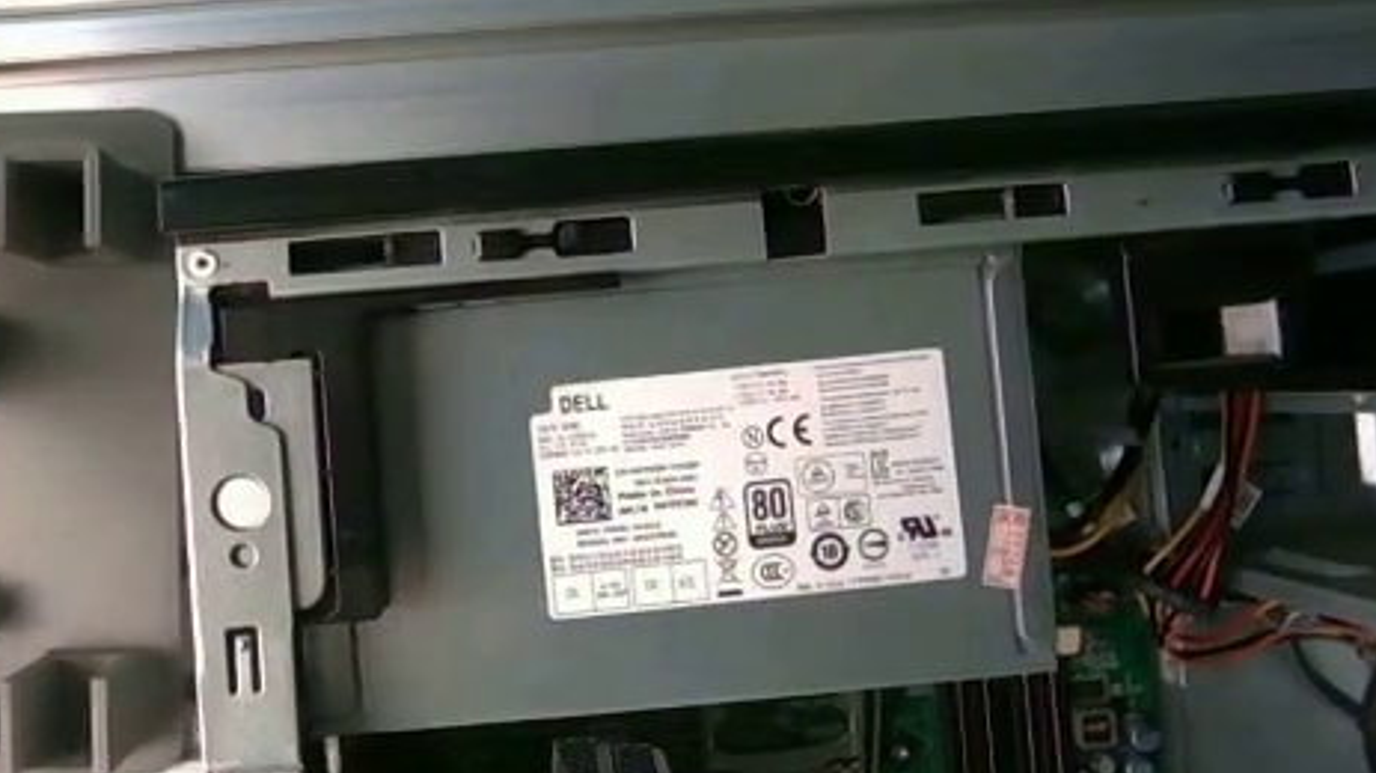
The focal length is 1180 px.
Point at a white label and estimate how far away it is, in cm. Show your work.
Location: (797, 477)
Opposite edges: (537, 504), (952, 465)
Apparent size = √((952 - 537)² + (504 - 465)²) = 417 px
Actual size ≈ 7.7 cm
Depth = focal length · actual size / apparent size = 1180 · 7.7 / 417 = 21.8 cm
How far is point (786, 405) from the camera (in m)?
0.217
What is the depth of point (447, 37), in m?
0.380
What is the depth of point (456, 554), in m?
0.215
